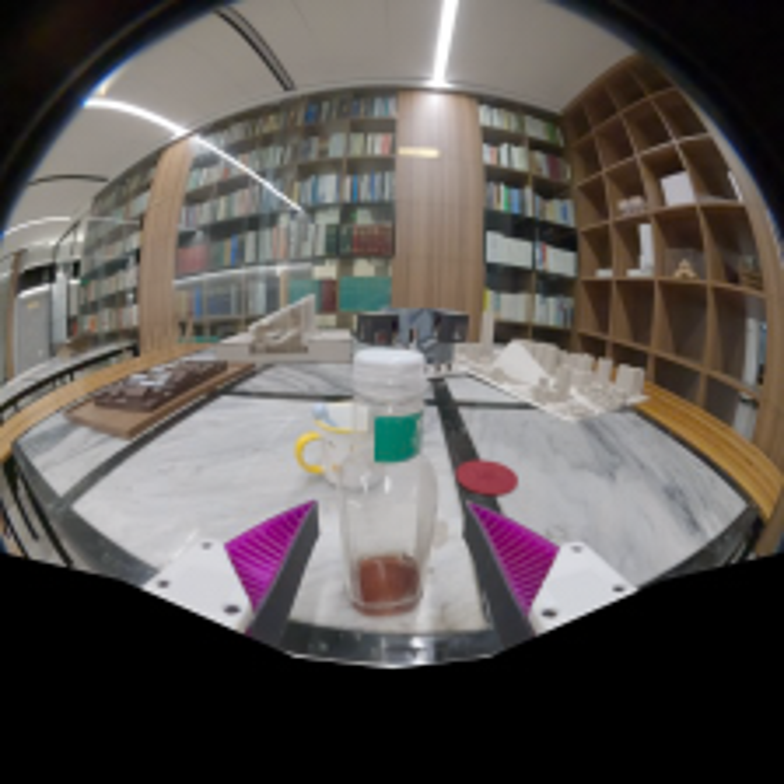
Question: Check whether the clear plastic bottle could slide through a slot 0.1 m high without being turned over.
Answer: no

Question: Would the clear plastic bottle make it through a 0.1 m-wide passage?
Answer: yes

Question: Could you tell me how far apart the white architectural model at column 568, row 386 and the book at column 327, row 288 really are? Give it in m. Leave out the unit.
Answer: 2.186

